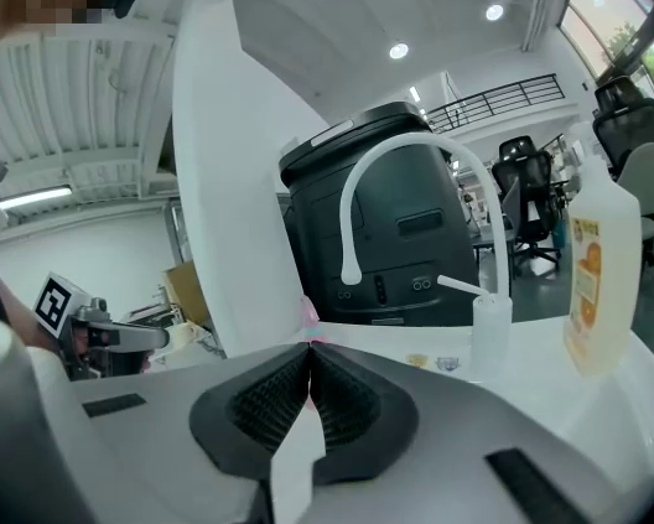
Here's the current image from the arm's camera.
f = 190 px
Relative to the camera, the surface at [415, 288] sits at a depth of 49 centimeters.
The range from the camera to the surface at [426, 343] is 33 centimeters.
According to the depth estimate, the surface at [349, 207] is 25 centimeters from the camera.
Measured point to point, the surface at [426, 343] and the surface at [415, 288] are 19 centimeters apart.
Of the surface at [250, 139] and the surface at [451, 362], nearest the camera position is the surface at [451, 362].
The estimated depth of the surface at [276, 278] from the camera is 53 centimeters.
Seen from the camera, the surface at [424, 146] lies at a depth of 43 centimeters.
